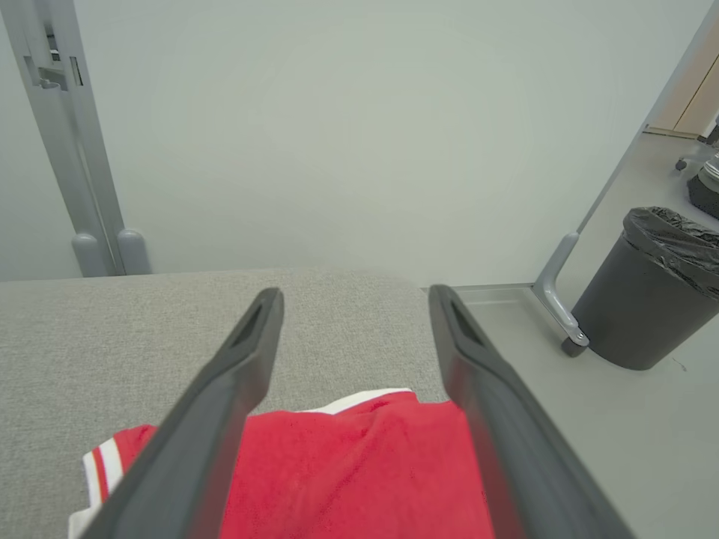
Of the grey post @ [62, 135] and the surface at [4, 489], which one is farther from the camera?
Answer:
The grey post @ [62, 135]
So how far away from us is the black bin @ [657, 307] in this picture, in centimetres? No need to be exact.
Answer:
84 cm
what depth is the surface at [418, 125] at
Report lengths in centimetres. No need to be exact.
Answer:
66 cm
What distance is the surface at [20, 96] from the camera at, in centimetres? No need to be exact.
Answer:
44 cm
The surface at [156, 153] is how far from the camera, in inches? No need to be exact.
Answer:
22 in
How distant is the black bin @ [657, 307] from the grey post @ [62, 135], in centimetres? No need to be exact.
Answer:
117 cm
